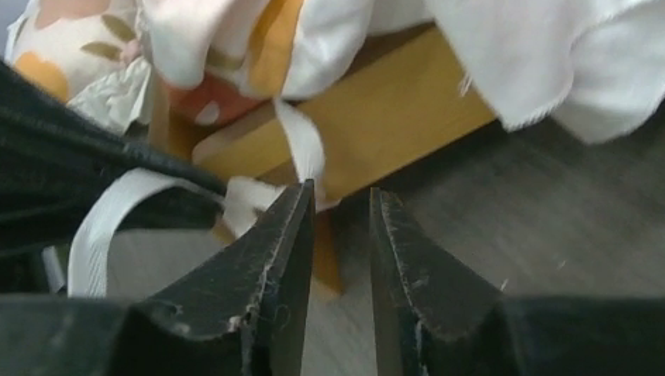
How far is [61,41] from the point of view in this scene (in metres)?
0.423

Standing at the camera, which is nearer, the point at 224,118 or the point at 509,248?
the point at 224,118

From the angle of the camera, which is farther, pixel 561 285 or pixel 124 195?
pixel 561 285

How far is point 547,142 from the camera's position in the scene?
0.258m

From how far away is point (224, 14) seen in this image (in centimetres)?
15.0

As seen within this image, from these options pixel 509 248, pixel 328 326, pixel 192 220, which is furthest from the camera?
pixel 328 326

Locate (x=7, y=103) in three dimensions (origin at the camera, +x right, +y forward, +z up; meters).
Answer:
(-0.087, 0.163, 0.023)

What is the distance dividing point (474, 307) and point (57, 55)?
419 millimetres

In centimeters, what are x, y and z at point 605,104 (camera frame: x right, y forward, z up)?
(7.1, 15.5, 2.2)

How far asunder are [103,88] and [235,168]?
24.5 centimetres

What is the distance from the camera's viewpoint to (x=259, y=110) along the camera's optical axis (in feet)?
0.670

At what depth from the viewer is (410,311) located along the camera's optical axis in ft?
0.256

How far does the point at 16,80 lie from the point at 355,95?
99 mm

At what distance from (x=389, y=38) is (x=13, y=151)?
0.112 m

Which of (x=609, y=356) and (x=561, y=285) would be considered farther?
(x=561, y=285)

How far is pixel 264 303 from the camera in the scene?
8.5 cm

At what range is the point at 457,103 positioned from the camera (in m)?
0.207

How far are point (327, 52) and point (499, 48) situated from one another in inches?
1.77

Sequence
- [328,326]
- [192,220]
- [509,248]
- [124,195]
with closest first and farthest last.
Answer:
[124,195]
[192,220]
[509,248]
[328,326]

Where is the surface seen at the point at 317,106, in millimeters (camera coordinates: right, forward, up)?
(-5, 197, 27)

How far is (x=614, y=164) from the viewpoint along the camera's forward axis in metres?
0.236

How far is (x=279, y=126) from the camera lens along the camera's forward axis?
0.658 ft

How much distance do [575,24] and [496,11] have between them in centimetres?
2.6
